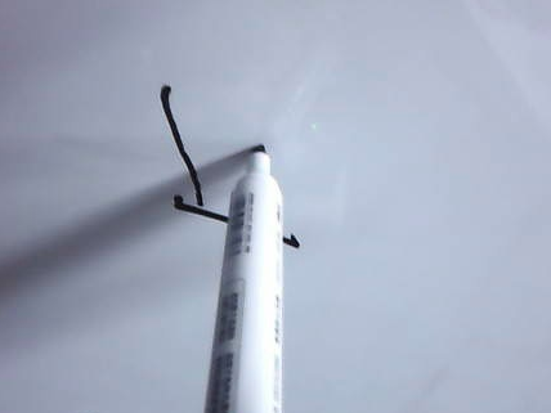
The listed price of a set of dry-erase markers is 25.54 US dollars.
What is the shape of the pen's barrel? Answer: The barrel is a long cylinder that narrows near the tip.
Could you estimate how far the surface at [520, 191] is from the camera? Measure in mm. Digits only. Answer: 186
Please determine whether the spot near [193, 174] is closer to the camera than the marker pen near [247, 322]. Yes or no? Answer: no
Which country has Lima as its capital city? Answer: Peru
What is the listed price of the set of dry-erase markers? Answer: 25.54 US dollars
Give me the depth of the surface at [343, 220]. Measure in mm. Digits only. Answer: 200
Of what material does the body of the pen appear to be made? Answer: Plastic
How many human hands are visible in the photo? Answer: None
